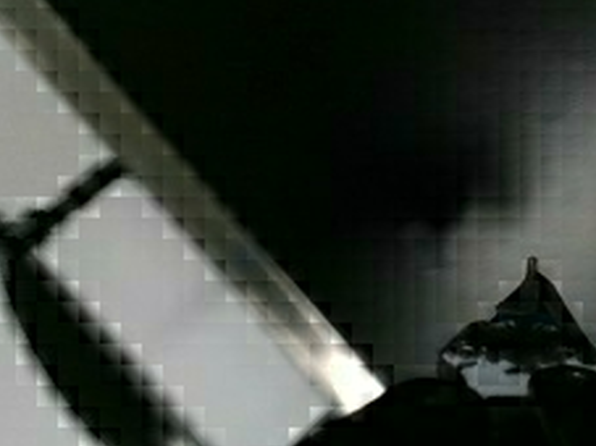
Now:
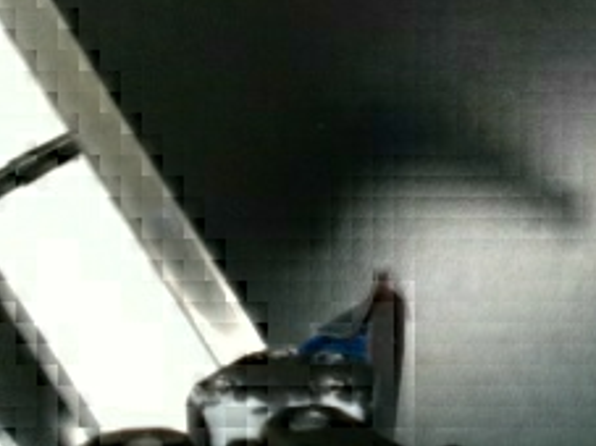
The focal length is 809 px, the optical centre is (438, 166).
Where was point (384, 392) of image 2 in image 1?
on the gripper
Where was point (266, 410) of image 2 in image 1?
on the gripper
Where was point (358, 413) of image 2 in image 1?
on the gripper
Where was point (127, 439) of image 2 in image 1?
on the gripper
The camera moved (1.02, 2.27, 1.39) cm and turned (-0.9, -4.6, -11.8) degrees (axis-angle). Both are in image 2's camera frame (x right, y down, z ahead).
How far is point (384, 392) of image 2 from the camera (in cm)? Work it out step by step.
Same point in image 1: it moves with the camera, so can't triangulate
Depth: about 12.1 cm
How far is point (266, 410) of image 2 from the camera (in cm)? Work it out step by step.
Same point in image 1: it moves with the camera, so can't triangulate
Depth: about 11.1 cm
